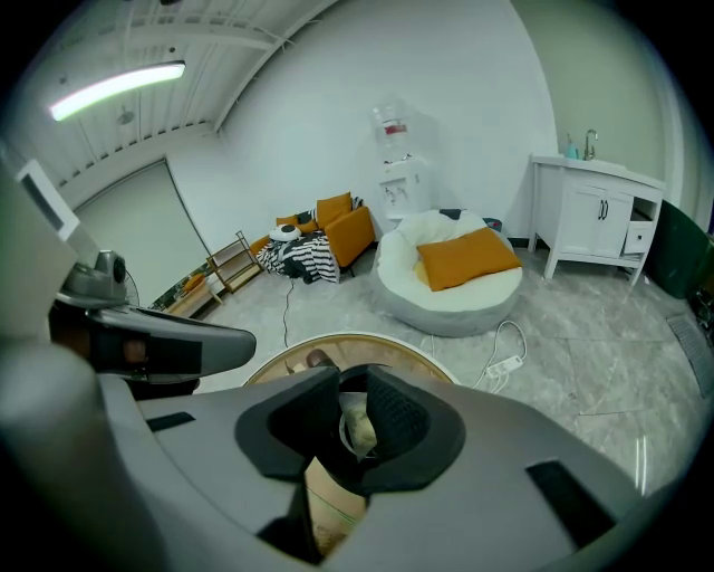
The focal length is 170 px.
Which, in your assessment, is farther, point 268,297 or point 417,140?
point 268,297

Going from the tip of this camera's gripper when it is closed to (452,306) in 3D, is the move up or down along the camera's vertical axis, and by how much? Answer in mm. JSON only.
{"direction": "down", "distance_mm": 69}

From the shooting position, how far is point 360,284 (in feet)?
4.736

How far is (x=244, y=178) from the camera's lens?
2.260 m

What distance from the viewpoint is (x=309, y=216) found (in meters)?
2.085

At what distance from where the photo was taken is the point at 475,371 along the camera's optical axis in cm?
59.6

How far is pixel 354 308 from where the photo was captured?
1.215 metres

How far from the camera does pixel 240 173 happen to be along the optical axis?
224.4cm

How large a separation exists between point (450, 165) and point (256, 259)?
300.7 cm

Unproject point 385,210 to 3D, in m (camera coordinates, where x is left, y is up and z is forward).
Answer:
(-0.264, 0.583, 1.318)

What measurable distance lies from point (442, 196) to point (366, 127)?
91.6 cm

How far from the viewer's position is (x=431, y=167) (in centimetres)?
117.0

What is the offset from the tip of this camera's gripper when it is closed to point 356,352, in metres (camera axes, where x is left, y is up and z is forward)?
(-0.016, -0.158, 0.370)

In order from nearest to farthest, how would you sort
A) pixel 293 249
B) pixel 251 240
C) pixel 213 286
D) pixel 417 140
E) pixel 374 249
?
pixel 417 140 < pixel 293 249 < pixel 374 249 < pixel 213 286 < pixel 251 240

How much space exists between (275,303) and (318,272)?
1.859 feet

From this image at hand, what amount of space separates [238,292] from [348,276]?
6.115 feet

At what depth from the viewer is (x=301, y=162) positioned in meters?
1.701

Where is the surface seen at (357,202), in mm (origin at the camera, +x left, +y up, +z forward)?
(-43, 829, 1685)

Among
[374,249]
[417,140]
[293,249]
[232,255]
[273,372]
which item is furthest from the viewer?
[232,255]

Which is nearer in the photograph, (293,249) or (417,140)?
(417,140)

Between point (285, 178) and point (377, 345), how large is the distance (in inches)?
93.17

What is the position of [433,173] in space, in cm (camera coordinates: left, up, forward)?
(-66.9, 90.0, 119.4)

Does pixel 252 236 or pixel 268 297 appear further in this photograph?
pixel 252 236

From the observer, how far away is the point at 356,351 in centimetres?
47.5

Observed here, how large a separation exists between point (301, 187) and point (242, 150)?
1.357 meters

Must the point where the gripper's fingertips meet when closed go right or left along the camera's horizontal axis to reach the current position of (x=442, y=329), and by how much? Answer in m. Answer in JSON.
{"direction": "right", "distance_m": 0.456}

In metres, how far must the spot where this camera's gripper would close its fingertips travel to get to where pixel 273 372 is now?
0.467
